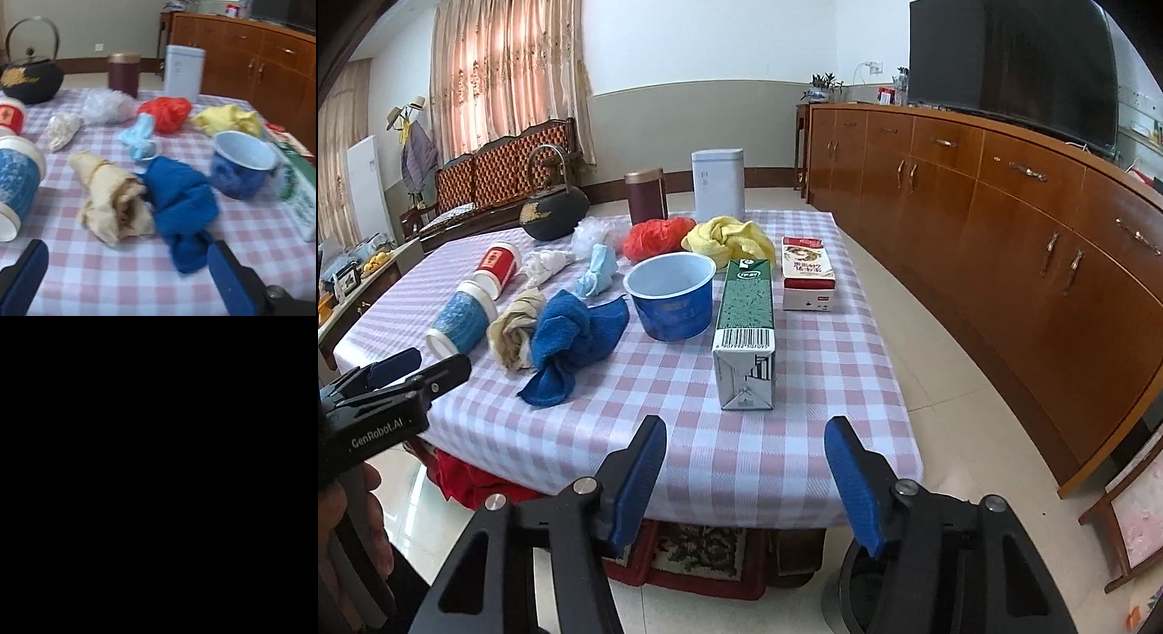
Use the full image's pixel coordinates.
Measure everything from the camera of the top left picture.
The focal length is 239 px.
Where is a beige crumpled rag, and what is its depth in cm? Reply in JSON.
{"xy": [113, 200], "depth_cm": 19.1}
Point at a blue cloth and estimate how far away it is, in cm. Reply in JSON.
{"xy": [181, 204], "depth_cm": 18.6}
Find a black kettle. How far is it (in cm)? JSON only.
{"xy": [33, 80], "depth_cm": 42.1}
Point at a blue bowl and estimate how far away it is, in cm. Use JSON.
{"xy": [242, 169], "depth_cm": 22.7}
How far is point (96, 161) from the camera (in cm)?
22.8
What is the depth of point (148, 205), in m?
0.215
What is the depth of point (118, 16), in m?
2.161
